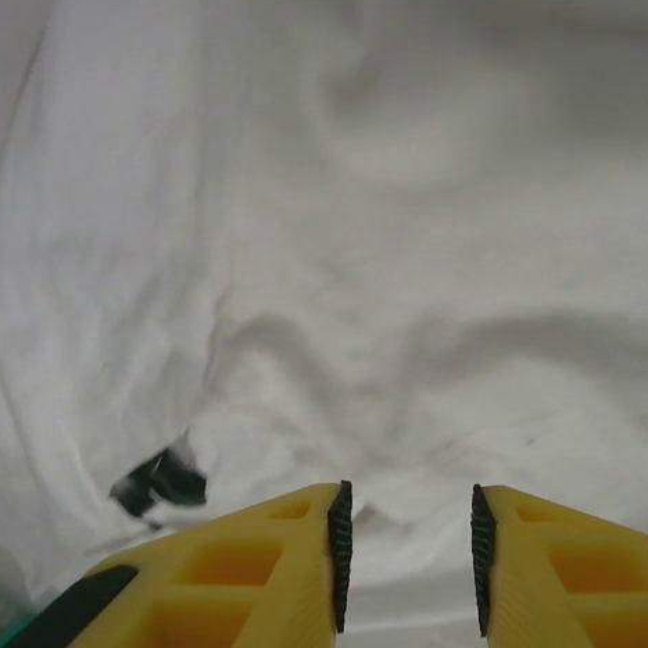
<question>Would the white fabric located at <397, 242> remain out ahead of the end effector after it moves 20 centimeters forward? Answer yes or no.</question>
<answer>no</answer>
